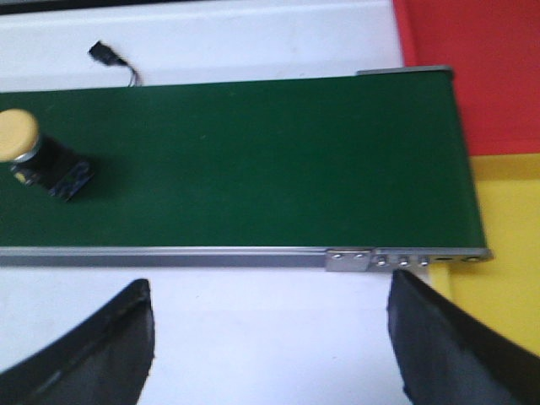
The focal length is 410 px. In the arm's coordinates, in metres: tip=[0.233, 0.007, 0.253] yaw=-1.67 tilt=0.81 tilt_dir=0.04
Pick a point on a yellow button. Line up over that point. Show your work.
Yellow button: at (19, 130)
Where the gripper would land: (320, 359)
Offset right in the image ≈ -0.178 m
Offset up in the image ≈ 0.140 m
Image right, in the arm's axes = (cos(yaw), sin(yaw)) = (cos(-1.67), sin(-1.67)) = (-0.099, -0.995)
Image up, in the arm's axes = (-sin(yaw), cos(yaw)) = (0.995, -0.099)
Move = offset right × image right + offset up × image up = -0.178 × (-0.099, -0.995) + 0.140 × (0.995, -0.099) = (0.157, 0.163) m
Goal = tip + move = (0.233, 0.007) + (0.157, 0.163) = (0.390, 0.170) m
Length of the move = √(0.157² + 0.163²) = 0.226 m
Lined up before the move (within 0.02 m)? 0.226 ≥ 0.02, so no
